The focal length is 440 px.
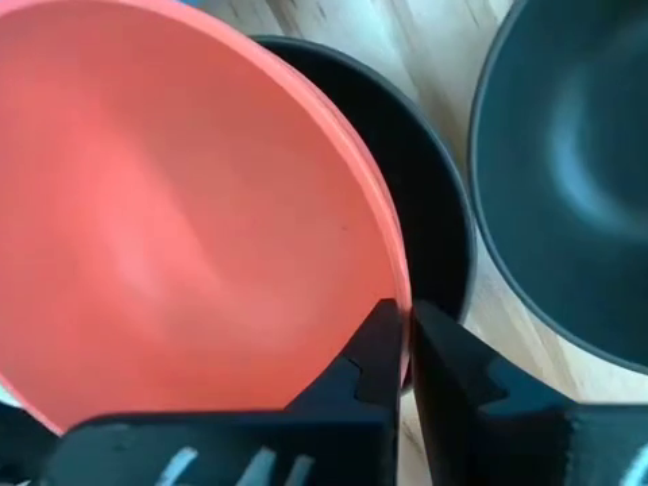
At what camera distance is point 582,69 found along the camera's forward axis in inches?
6.74

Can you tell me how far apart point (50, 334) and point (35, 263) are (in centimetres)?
2.3

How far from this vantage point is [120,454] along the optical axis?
0.038 metres

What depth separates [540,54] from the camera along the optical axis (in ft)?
0.520

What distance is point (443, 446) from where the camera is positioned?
7.3 cm

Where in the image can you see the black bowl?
(434, 236)

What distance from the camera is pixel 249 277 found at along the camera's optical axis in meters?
0.147

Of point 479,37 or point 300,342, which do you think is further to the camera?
point 479,37

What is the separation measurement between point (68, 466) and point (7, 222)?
0.126 metres

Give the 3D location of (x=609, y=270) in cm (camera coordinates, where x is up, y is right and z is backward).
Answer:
(-1.2, 12.0, -17.3)

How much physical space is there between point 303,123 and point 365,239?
0.110 feet

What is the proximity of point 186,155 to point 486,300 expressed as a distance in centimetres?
16.0

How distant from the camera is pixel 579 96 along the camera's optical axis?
0.176 metres

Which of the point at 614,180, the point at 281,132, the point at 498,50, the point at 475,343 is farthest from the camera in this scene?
the point at 614,180

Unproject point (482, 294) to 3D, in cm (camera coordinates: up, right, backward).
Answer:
(-2.7, 8.2, -21.9)

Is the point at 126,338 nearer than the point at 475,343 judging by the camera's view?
No

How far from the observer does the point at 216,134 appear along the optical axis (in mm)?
126

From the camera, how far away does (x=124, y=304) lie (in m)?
0.155
